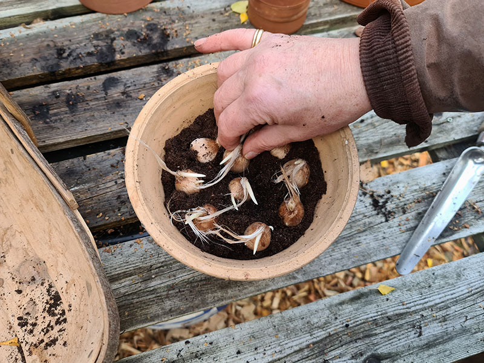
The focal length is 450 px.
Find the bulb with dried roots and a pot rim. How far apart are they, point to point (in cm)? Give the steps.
Bulb with dried roots: at (180, 176), depth ≈ 44.7 cm
Pot rim: at (204, 257), depth ≈ 40.4 cm
Offset across the image ≈ 7.8 cm
Depth offset = 44.7 − 40.4 = 4.3 cm
Straight-line distance = √(offset across the image² + depth offset²) = √(7.8² + 4.3²) = 8.9 cm
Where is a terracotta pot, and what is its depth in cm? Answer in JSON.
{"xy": [152, 192], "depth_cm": 43.1}
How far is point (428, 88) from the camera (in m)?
0.373
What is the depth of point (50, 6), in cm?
58.1
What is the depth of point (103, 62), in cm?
56.4
